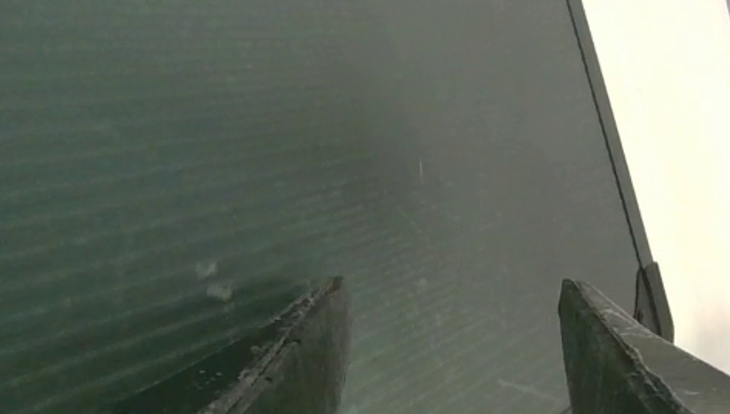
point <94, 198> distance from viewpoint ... 13.4 cm
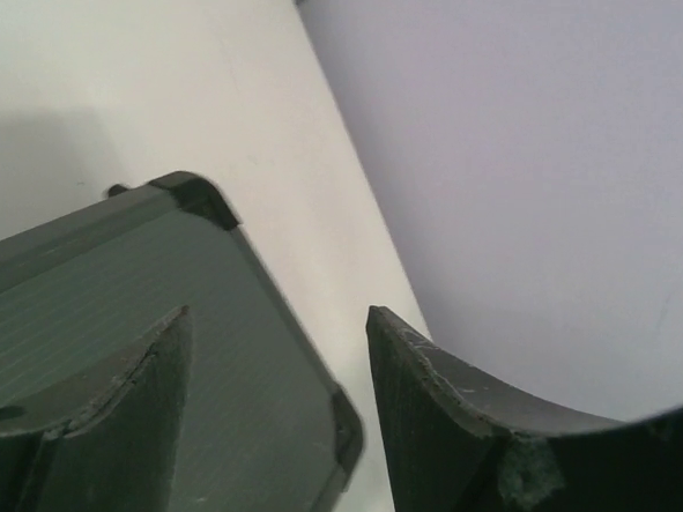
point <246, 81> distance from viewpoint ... 53.9 cm
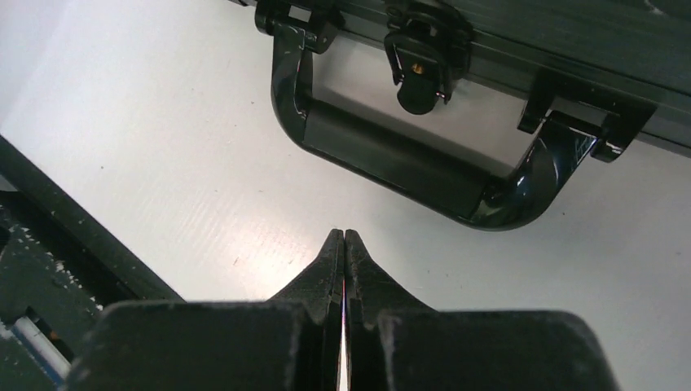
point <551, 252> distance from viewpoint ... 15.7 cm
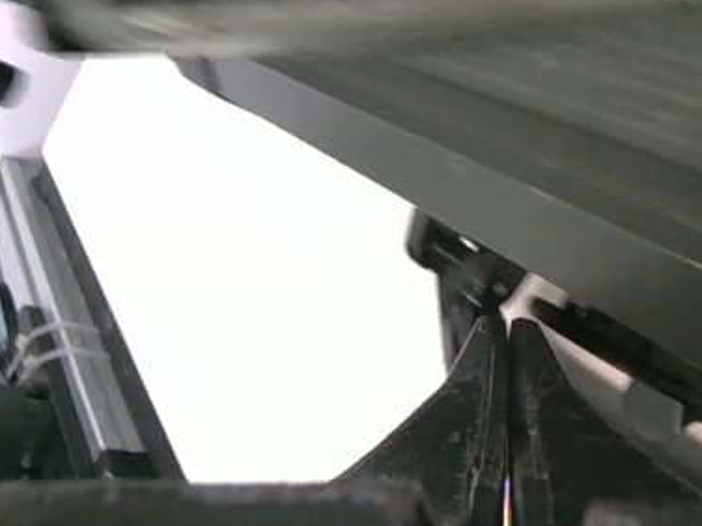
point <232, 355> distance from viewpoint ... 35.6 cm
